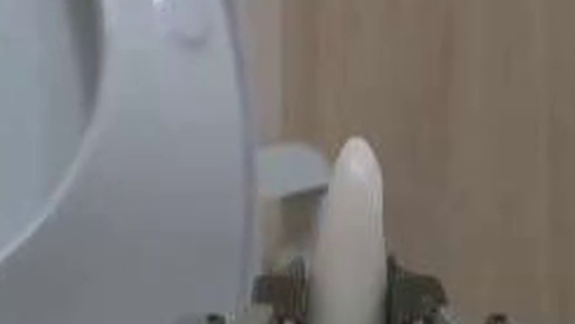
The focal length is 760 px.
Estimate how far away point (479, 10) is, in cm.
71.9
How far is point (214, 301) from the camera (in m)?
0.400
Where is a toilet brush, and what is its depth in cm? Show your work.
Location: (348, 243)
Opposite edges: (310, 261), (386, 261)
Size in pixels = 386 - 310 = 76 px
Actual size: about 1.9 cm
Distance = focal length * actual size / size in pixels = 760 * 1.9 / 76 = 19.0 cm
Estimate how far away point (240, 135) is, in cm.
44.2
